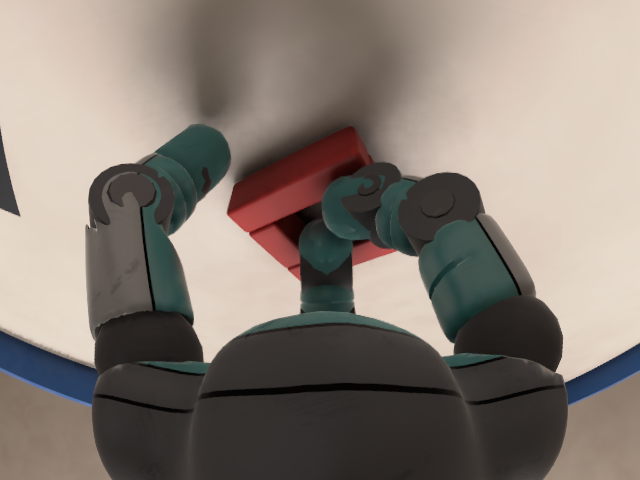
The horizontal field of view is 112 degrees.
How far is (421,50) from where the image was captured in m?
0.096

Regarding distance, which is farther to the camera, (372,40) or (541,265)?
(541,265)

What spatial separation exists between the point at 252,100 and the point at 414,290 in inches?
6.34

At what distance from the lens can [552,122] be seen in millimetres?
113

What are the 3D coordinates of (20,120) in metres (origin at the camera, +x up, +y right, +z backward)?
(0.058, -0.144, -0.103)

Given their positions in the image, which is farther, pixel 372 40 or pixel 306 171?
pixel 306 171

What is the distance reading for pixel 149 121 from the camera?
0.115 m

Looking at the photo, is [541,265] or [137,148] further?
[541,265]

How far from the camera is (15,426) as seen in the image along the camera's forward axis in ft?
7.173

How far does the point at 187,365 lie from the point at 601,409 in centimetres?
290.2

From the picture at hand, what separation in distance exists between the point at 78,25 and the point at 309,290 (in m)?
0.141

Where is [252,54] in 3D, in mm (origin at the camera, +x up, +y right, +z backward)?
(63, -23, -98)

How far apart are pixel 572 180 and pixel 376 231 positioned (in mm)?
127

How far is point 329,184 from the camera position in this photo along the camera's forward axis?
0.116 metres

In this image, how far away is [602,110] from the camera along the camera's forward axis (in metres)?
0.104

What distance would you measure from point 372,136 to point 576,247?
0.177 meters

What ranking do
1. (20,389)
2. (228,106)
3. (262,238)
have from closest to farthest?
(228,106)
(262,238)
(20,389)

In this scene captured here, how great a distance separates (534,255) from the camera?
0.615 ft

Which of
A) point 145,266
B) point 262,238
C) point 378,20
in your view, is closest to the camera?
point 145,266

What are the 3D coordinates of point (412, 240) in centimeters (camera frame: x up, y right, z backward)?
(0.0, 2.4, -8.1)

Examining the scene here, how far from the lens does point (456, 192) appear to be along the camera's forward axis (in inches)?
3.08

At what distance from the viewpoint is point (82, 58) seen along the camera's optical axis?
0.089 meters
